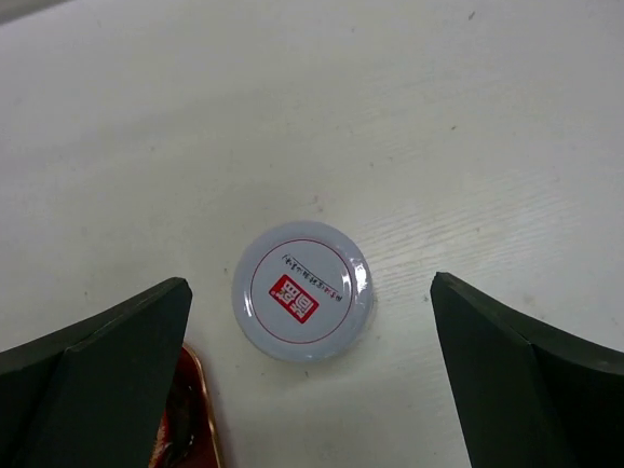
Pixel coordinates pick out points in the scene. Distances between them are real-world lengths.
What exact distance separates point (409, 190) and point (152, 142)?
0.194 meters

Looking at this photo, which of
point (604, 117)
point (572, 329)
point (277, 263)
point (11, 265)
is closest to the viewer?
point (277, 263)

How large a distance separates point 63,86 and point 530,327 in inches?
15.19

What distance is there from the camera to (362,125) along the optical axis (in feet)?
0.983

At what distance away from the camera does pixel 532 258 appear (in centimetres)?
26.1

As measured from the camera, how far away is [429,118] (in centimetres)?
29.3

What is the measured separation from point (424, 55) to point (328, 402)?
0.249 metres

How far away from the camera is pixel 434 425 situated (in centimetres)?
24.8

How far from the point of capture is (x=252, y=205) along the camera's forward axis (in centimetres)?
29.8

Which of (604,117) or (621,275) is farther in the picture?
(604,117)

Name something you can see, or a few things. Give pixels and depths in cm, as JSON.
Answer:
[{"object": "white-lidded jar", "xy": [301, 290], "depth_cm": 18.3}]

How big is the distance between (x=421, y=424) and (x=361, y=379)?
0.043 meters

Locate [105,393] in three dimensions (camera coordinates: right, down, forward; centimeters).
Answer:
(-4.5, 3.5, 9.3)

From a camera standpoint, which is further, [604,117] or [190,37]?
[190,37]

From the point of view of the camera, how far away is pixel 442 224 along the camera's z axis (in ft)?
0.900

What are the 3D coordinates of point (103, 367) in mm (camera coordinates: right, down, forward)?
(-45, 29, 92)

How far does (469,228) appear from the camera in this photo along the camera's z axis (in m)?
0.271

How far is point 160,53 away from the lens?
34.1 centimetres
